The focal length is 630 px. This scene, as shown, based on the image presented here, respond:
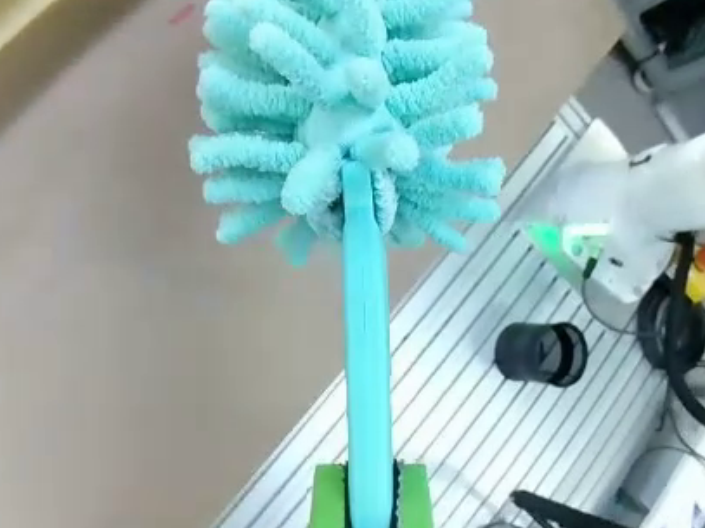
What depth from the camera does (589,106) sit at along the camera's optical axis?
1.932 m

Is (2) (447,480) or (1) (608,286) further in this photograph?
(1) (608,286)

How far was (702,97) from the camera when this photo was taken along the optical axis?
222.6cm

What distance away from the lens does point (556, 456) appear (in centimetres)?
85.6

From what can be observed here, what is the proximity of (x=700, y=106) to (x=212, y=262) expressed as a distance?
2.332m

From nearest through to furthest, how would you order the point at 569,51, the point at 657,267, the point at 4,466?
the point at 4,466 < the point at 569,51 < the point at 657,267

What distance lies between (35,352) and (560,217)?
2.287 feet

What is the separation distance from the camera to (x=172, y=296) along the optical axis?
556 millimetres

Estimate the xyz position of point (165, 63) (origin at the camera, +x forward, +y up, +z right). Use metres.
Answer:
(0.573, 0.198, -0.179)

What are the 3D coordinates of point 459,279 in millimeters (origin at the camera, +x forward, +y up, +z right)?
(817, -19, 141)

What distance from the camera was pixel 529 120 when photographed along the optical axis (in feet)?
2.334

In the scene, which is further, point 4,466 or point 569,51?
point 569,51

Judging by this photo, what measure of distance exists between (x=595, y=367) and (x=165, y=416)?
0.645m

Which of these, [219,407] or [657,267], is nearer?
[219,407]

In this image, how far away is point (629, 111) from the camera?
2021 mm

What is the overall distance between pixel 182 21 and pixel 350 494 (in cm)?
56.9

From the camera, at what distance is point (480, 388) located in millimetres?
817

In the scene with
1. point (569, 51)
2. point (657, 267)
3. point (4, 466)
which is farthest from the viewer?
point (657, 267)

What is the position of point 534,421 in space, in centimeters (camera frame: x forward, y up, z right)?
(84.5, -21.9, 26.0)

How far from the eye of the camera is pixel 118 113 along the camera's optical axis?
1.817 ft

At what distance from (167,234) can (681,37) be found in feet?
6.835

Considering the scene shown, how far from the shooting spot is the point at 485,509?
805mm

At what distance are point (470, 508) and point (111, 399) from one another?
0.511 metres
